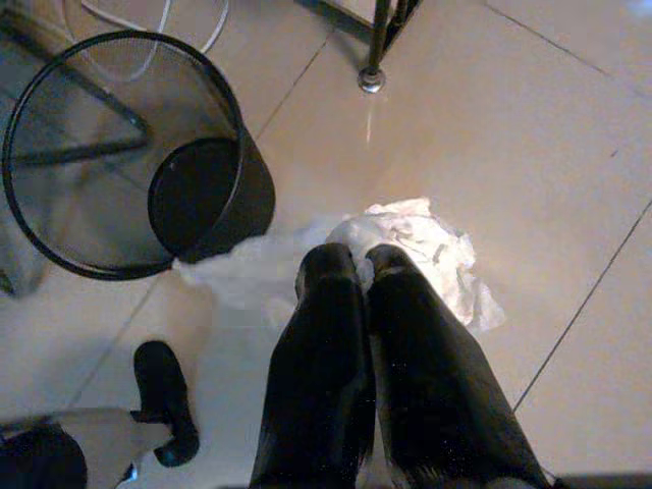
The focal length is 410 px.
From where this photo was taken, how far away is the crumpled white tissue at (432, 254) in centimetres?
11cm

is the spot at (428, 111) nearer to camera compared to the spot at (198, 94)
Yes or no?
no

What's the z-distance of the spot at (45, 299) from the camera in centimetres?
68cm

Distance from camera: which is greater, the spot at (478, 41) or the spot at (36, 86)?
the spot at (478, 41)

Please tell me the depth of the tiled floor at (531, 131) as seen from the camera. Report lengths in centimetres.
66cm

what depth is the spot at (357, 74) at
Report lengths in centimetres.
69cm

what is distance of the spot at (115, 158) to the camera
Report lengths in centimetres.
68cm

